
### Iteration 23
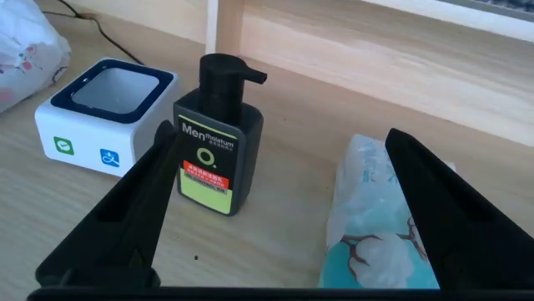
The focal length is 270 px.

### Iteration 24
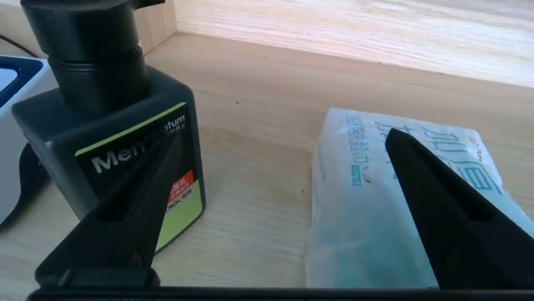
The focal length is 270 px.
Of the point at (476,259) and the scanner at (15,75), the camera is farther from the scanner at (15,75).
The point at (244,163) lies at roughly 22.8 cm from the camera.
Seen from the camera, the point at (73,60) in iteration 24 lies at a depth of 9.5 cm.
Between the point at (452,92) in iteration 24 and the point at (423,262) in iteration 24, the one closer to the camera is the point at (423,262) in iteration 24.
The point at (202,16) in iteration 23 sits 49.2 cm from the camera.
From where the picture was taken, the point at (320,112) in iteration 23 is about 40.7 cm away.
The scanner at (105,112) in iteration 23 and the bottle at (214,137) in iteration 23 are 11.4 cm apart.
